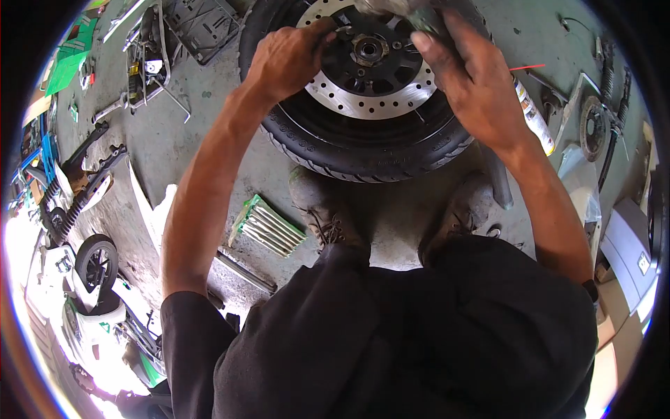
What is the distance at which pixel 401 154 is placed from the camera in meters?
0.325

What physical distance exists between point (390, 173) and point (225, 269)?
2.197 ft

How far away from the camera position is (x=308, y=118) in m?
0.316

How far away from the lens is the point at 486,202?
1.253 ft

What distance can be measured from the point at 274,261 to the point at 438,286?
495mm

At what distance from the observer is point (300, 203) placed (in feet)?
1.452

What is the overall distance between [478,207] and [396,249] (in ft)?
0.809

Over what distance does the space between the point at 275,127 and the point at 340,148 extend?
0.110 metres

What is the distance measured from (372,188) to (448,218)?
18.4 cm

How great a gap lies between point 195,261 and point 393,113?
31.8 cm

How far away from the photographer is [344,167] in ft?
1.138

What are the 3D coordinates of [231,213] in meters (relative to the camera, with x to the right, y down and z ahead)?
(-0.296, -0.014, 0.549)

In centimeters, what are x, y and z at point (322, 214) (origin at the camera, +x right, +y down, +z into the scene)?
(-3.1, -0.7, 43.7)

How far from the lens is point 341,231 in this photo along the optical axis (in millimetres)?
428

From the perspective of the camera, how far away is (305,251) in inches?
23.17

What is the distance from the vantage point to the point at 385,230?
526 mm

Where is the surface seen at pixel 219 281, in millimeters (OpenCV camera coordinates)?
(-474, 255, 744)

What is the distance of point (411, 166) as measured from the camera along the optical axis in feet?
1.088
